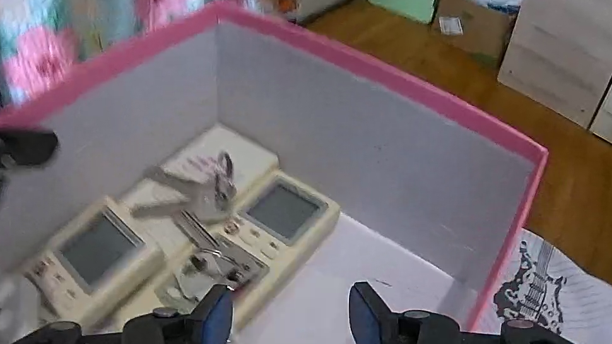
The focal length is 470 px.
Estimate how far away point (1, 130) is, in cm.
16.5
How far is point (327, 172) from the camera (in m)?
0.287
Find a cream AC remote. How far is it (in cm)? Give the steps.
Pixel: (251, 252)
Edge pixels: (192, 234), (263, 304)
Apparent span = sqrt((263 - 192)**2 + (304 - 234)**2) = 100 px
True span ~ 5.5 cm
Distance = focal length * true span / apparent span = 470 * 5.5 / 100 = 25.9 cm
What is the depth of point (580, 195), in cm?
142.1
